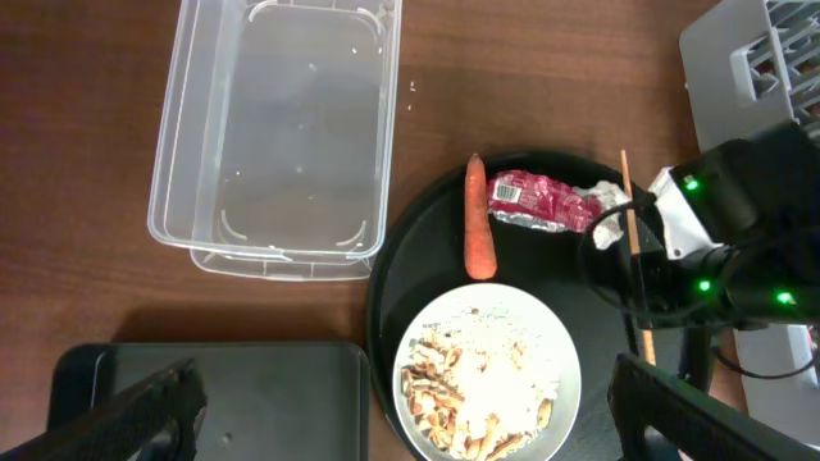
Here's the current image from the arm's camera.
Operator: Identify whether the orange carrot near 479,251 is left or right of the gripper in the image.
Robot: Pretty sure it's right.
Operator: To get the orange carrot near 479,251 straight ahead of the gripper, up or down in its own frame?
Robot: In the gripper frame, the vertical direction toward the orange carrot near 479,251 is down.
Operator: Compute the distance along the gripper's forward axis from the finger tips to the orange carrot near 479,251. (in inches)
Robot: Something like 11.7 in.
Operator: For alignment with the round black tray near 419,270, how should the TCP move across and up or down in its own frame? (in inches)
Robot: Move the gripper 0.3 in right and 6.2 in down.
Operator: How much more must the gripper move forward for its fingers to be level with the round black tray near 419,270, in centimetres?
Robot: Around 30.6 cm forward.
